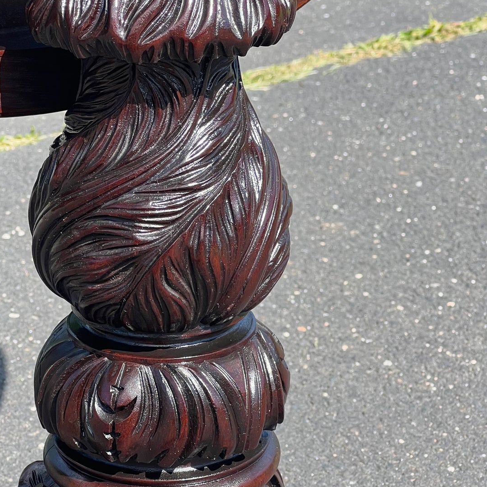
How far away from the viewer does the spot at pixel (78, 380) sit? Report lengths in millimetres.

The spot at pixel (78, 380) sits about 931 mm away.

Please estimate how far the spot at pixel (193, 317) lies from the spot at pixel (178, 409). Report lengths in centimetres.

About 5.2 cm, straight-line.

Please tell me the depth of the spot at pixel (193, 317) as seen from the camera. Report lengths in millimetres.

Looks like 915 mm.

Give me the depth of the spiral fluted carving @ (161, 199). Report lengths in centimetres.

The camera is 89.8 cm from the spiral fluted carving @ (161, 199).

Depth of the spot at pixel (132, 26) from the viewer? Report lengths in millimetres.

About 862 mm.

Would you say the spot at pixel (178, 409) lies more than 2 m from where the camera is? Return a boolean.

false

